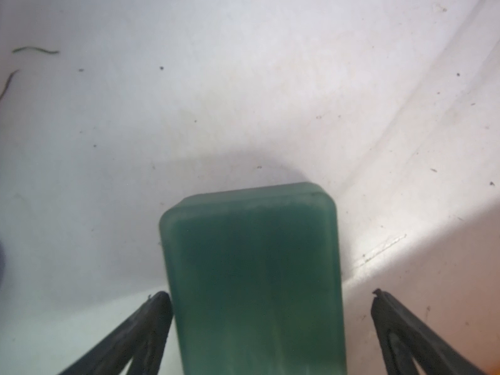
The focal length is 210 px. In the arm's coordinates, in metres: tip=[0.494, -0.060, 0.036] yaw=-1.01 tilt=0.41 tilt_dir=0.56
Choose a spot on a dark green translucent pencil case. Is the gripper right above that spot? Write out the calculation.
Dark green translucent pencil case: at (254, 259)
Where the gripper would land: (276, 303)
Gap right in the image ≈ -0.008 m
Gap up in the image ≈ 0.024 m
Image right, in the arm's axes = (cos(yaw), sin(yaw)) = (cos(-1.01), sin(-1.01)) = (0.532, -0.847)
Image up, in the arm's axes = (-sin(yaw), cos(yaw)) = (0.847, 0.532)
Move = gap right · image right + gap up · image up = -0.008 · (0.532, -0.847) + 0.024 · (0.847, 0.532) = (0.016, 0.020) m
New position = tip + move = (0.494, -0.060) + (0.016, 0.020) = (0.510, -0.040) m
Length of the move = √(0.016² + 0.020²) = 0.026 m
Lined up (within 0.02 m)? 0.026 ≥ 0.02, so no
